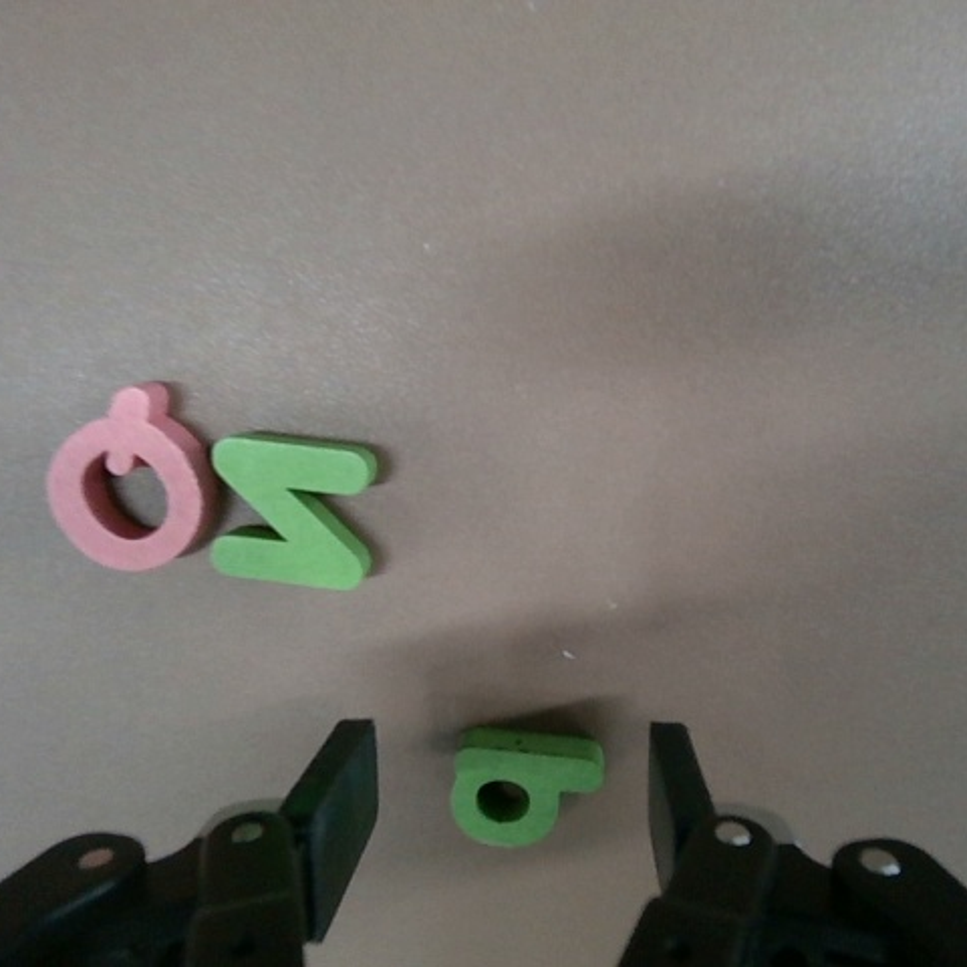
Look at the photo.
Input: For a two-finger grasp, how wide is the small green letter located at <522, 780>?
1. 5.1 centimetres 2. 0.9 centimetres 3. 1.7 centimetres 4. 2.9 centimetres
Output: 4. 2.9 centimetres
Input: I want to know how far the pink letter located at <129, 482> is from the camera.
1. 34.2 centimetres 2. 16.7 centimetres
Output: 2. 16.7 centimetres
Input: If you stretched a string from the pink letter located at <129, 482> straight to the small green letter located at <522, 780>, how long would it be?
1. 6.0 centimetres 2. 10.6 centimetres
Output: 2. 10.6 centimetres
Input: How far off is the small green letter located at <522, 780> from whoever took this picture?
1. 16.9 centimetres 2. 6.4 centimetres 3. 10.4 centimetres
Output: 1. 16.9 centimetres
